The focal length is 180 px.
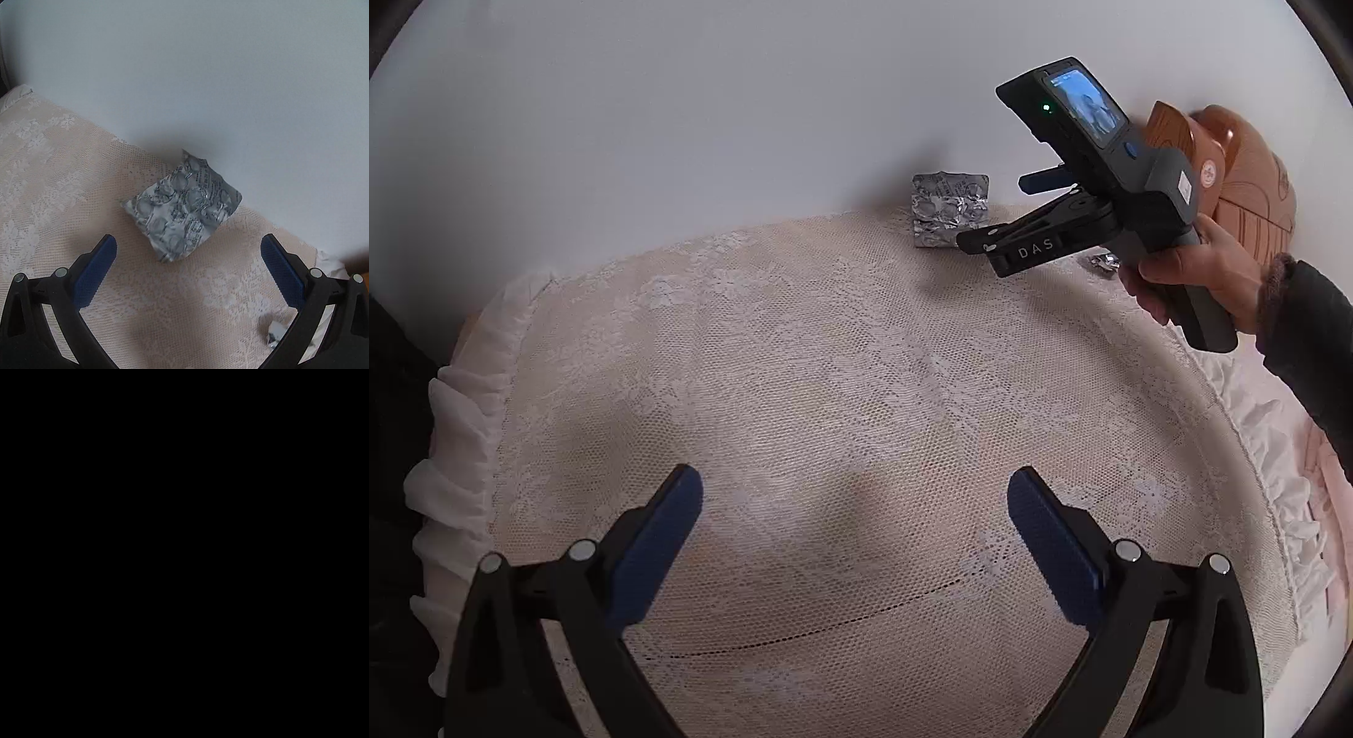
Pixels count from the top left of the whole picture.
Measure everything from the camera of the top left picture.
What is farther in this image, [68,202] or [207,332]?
[68,202]

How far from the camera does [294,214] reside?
150 mm

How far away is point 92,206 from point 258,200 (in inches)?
6.46

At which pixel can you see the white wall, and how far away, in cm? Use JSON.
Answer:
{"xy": [217, 85], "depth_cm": 10.5}

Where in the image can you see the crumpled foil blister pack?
[184,206]

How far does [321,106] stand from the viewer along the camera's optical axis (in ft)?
0.250

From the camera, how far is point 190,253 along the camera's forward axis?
0.153m

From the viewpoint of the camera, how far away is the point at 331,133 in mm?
83

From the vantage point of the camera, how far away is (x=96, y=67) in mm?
132

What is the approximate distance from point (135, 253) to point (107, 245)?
5.0cm

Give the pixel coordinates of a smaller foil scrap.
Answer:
(274, 334)

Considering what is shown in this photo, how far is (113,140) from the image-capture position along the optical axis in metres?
0.197

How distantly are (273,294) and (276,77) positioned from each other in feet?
0.654

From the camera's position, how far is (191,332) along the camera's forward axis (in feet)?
0.371

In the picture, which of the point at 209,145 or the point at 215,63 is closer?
the point at 215,63

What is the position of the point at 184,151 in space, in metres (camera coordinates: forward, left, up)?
(0.165, 0.000, 0.032)

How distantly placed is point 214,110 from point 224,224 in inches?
4.40

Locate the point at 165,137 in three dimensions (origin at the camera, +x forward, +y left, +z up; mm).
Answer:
(163, 18, 45)

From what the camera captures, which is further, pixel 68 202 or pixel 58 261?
pixel 68 202

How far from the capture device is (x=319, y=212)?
131mm

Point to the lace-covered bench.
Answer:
[45,184]
